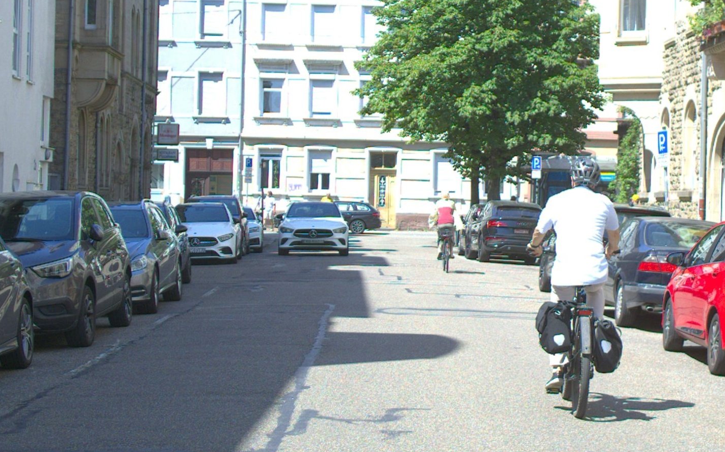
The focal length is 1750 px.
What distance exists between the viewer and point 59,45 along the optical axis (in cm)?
4140

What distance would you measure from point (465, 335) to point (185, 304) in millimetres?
6326

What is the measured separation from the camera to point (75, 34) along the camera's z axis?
45.9m

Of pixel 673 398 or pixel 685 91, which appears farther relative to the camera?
pixel 685 91

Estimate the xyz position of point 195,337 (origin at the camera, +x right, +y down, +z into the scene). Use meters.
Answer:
(-1.80, 1.20, 18.91)

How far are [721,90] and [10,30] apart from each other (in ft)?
49.5

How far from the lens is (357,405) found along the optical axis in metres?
13.0

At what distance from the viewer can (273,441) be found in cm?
1099

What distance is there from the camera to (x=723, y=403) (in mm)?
13981

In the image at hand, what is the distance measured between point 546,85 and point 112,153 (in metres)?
13.8

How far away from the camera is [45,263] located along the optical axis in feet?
56.5

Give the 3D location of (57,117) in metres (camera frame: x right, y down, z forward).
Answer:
(-7.13, -2.53, 41.08)

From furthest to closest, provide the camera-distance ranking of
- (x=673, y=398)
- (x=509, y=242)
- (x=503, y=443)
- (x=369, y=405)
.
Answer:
1. (x=509, y=242)
2. (x=673, y=398)
3. (x=369, y=405)
4. (x=503, y=443)

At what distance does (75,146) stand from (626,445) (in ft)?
119

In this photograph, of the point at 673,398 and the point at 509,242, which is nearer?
the point at 673,398

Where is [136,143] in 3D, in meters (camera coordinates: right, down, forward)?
(-7.21, -2.63, 56.04)

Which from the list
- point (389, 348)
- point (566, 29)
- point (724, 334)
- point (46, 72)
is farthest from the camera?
point (566, 29)

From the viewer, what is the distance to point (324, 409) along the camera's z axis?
12677 millimetres

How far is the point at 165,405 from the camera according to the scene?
41.8ft

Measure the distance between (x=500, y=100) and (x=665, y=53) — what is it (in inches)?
413

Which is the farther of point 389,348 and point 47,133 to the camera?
point 47,133

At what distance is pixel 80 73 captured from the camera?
4585cm

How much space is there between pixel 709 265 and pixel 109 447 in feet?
30.0
